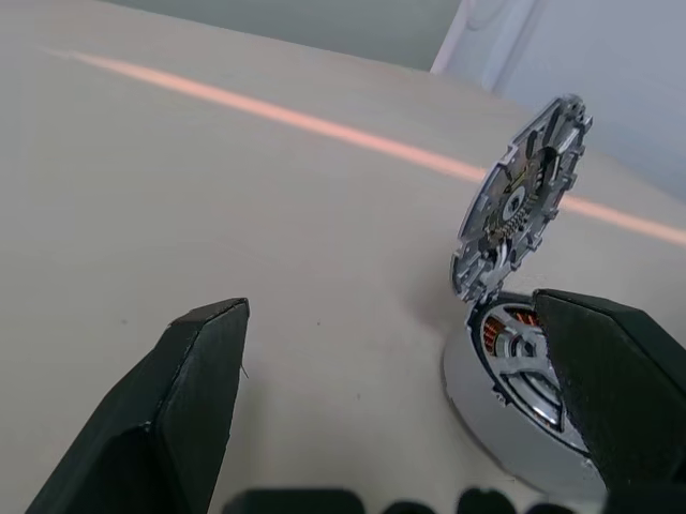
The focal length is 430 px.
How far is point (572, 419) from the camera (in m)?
0.089
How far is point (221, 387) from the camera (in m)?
0.083
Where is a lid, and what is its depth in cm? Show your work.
Position in the image: (516, 202)
Opposite edges: (463, 298), (577, 96)
Size in the image = √((577 - 463)² + (298 - 96)²) = 232 px
Physical size ≈ 8.8 cm
Depth = focal length · physical size / size in the image = 430 · 8.8 / 232 = 16.3 cm
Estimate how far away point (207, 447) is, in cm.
7.3
